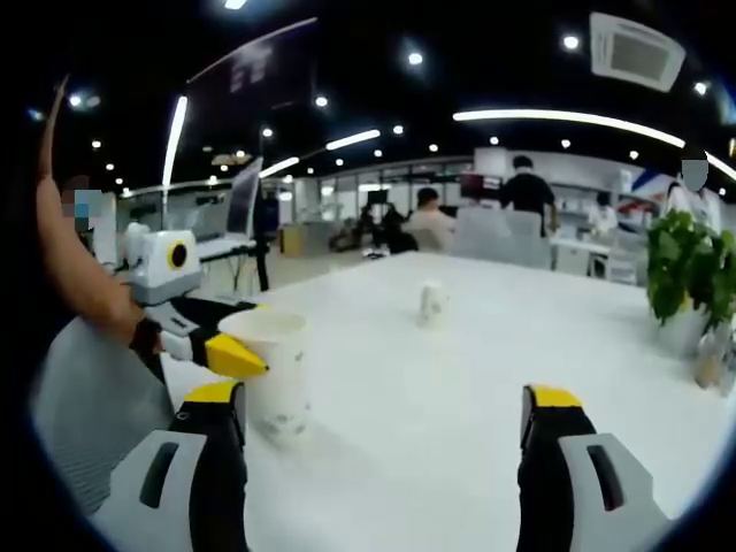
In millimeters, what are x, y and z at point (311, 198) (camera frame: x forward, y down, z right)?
(5463, -1966, -1656)

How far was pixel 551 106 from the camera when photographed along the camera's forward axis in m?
2.195

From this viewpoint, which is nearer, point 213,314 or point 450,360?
point 213,314

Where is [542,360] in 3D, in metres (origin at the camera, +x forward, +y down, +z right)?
(0.314, 0.129, 0.260)

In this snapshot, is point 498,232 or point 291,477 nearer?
point 291,477

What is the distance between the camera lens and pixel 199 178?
458.5cm

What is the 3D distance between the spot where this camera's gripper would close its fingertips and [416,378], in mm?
201

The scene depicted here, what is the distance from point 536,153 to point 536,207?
133.50 inches

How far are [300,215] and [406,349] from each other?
5736 mm

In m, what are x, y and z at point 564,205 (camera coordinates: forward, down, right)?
(3.622, -1.473, 3.606)

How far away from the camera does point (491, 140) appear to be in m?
4.034

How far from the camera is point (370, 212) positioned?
5.299 metres

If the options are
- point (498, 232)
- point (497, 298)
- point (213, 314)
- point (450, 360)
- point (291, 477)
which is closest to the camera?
point (291, 477)

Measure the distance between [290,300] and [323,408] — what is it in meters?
0.408

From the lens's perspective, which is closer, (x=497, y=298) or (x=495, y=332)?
(x=495, y=332)

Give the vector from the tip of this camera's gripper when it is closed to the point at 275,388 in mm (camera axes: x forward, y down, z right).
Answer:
(40, 30, -95)

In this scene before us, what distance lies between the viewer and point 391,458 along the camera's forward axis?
0.186 metres

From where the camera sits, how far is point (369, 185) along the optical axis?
18.043 feet

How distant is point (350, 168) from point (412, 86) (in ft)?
9.769

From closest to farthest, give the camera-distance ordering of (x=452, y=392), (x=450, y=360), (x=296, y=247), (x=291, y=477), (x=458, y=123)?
(x=291, y=477), (x=452, y=392), (x=450, y=360), (x=458, y=123), (x=296, y=247)

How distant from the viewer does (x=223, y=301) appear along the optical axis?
22.1 cm

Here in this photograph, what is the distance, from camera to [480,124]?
147.89 inches

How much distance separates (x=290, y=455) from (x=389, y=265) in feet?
2.866

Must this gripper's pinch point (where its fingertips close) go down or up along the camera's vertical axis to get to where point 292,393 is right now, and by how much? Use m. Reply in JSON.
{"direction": "down", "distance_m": 0.039}

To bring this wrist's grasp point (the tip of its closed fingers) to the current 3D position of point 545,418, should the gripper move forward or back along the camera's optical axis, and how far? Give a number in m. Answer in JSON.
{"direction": "back", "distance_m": 0.063}

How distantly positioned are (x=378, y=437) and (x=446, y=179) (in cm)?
580.6

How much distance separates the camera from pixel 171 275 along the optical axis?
16.4 centimetres
